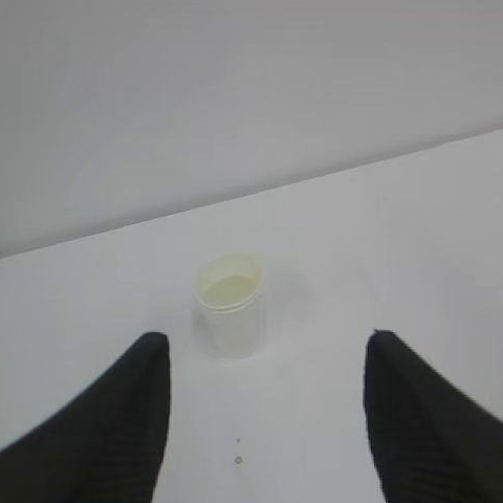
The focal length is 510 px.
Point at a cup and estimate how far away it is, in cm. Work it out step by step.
Location: (228, 287)
Edges: (228, 254), (231, 356)
Span in pixels = √((231 - 228)² + (356 - 254)²) = 102 px
True span ≈ 10.0 cm
Depth = focal length · true span / span in pixels = 510 · 10.0 / 102 = 50.0 cm
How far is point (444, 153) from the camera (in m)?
0.74
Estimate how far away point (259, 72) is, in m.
0.63
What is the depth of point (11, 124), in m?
0.61
